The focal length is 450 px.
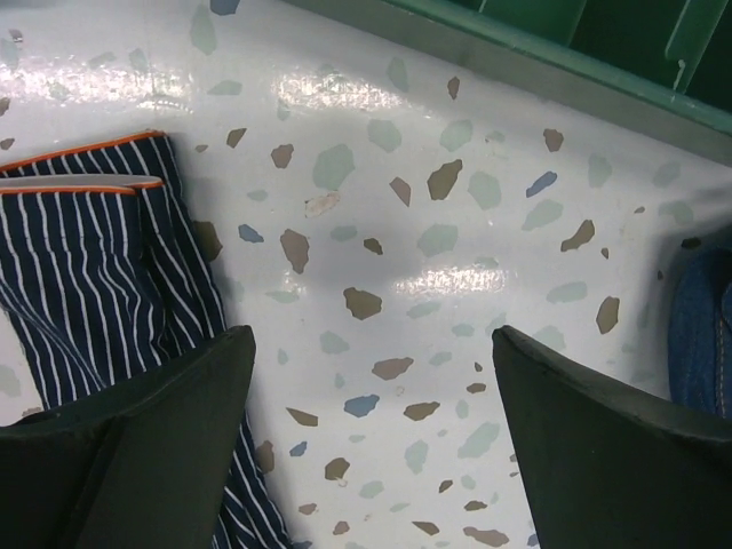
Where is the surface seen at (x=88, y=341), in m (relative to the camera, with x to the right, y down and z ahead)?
(-0.116, 0.024, 0.181)

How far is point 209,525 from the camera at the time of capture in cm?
11.0

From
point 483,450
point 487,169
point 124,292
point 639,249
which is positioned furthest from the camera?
point 483,450

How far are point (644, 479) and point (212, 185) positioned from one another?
183mm

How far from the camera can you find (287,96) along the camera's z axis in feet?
0.61

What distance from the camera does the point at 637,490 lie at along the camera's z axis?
0.07 meters

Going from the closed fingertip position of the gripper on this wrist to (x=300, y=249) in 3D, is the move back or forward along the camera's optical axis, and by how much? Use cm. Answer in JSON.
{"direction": "forward", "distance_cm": 5.7}

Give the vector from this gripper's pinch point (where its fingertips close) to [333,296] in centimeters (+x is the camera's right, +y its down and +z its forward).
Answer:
(-1.8, -1.1, 6.6)

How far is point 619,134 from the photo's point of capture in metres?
0.20

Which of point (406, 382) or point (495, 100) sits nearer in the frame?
point (495, 100)

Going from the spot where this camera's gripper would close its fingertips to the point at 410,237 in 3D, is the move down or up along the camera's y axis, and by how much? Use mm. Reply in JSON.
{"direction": "up", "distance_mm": 38}

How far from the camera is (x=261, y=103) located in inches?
7.32

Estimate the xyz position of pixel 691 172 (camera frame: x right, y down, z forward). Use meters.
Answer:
(0.152, -0.053, 0.214)

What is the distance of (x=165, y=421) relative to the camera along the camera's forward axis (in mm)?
87

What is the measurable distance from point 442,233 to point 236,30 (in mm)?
121

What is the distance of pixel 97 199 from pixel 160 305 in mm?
46

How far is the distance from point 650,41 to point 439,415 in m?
0.19

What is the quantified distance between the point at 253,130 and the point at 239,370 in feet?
0.35

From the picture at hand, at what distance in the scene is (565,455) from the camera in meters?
0.09

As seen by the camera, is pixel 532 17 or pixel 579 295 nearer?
pixel 532 17

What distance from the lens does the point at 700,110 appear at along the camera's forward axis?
0.12 meters

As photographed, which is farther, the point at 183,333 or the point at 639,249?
the point at 639,249

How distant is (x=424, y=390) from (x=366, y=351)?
0.04m

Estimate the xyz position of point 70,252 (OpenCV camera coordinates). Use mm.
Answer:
(-117, -11, 171)

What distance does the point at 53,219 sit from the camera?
0.17 metres

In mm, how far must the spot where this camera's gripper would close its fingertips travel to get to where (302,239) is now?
74

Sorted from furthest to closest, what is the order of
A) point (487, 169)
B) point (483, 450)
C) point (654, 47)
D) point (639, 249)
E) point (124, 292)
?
1. point (483, 450)
2. point (639, 249)
3. point (487, 169)
4. point (124, 292)
5. point (654, 47)
